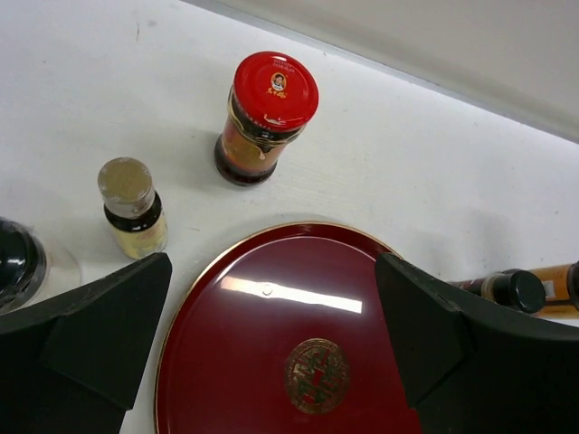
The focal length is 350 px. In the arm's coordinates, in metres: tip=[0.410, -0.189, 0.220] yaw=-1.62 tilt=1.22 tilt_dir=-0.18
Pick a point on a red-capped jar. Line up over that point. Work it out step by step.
Red-capped jar: at (272, 106)
Spot straight below the gripper: (206, 303)
Error right in the picture ≈ 0.020 m
Error up in the picture ≈ 0.127 m
Picture right, in the arm's axes = (cos(yaw), sin(yaw)) = (cos(-1.62), sin(-1.62)) = (-0.049, -0.999)
Picture up, in the arm's axes = (-sin(yaw), cos(yaw)) = (0.999, -0.049)
Move = error right × picture right + error up × picture up = 0.020 × (-0.049, -0.999) + 0.127 × (0.999, -0.049) = (0.126, -0.026) m
New position = tip + move = (0.410, -0.189) + (0.126, -0.026) = (0.536, -0.215) m
Length of the move = √(0.126² + (-0.026)²) = 0.129 m
Already lined up (within 0.02 m)? 0.129 ≥ 0.02, so no
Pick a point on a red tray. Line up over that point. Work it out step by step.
Red tray: at (278, 348)
Spot straight below the gripper: (206, 303)
Error right in the picture ≈ 0.070 m
Error up in the picture ≈ -0.041 m
Picture right, in the arm's axes = (cos(yaw), sin(yaw)) = (cos(-1.62), sin(-1.62)) = (-0.049, -0.999)
Picture up, in the arm's axes = (-sin(yaw), cos(yaw)) = (0.999, -0.049)
Move = error right × picture right + error up × picture up = 0.070 × (-0.049, -0.999) + (-0.041) × (0.999, -0.049) = (-0.044, -0.068) m
New position = tip + move = (0.410, -0.189) + (-0.044, -0.068) = (0.366, -0.257) m
Length of the move = √((-0.044)² + (-0.068)²) = 0.081 m
Already lined up (within 0.02 m)? 0.081 ≥ 0.02, so no
